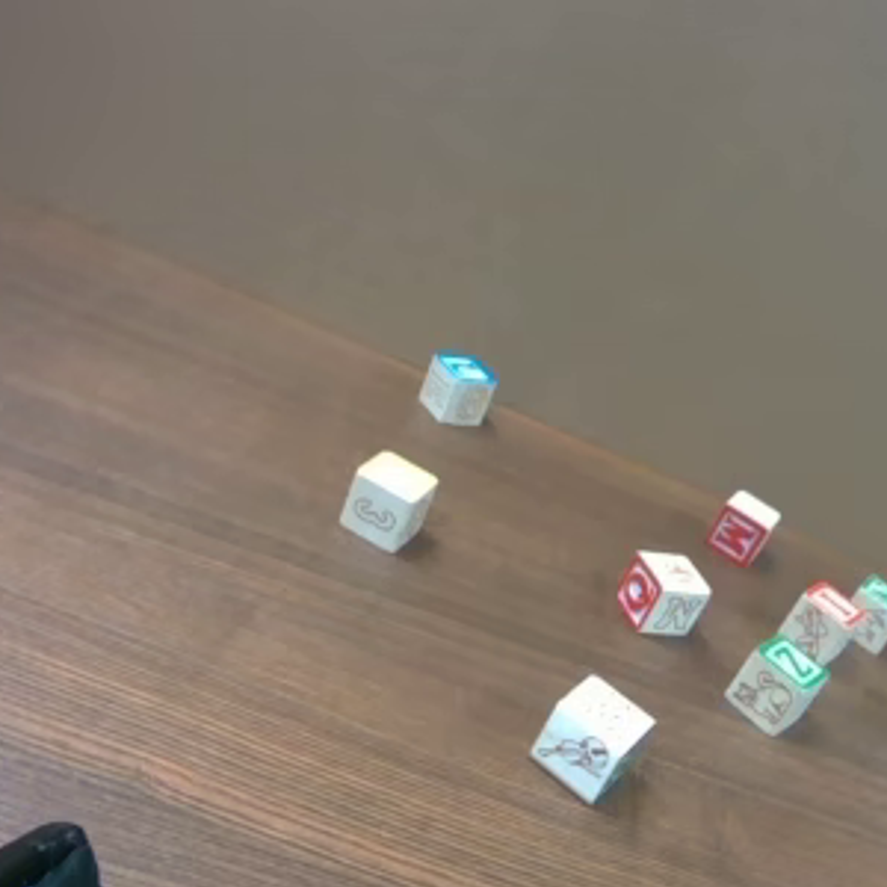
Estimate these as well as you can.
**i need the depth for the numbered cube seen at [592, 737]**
13.6 inches.

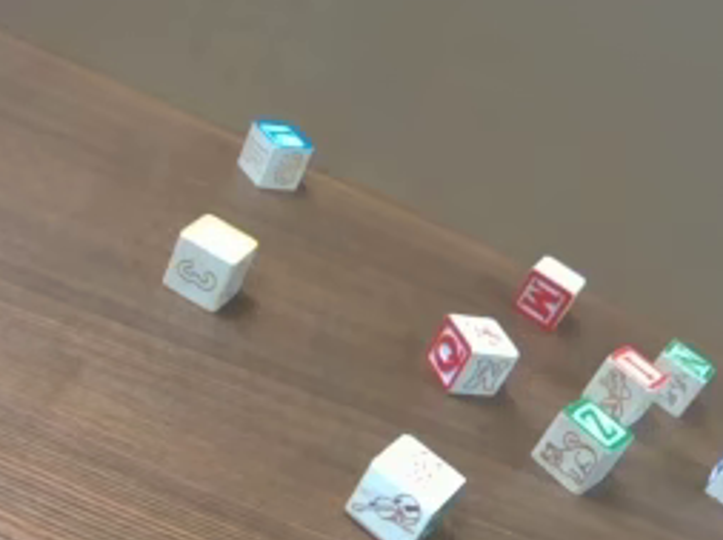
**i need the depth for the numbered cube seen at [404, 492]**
13.6 inches.

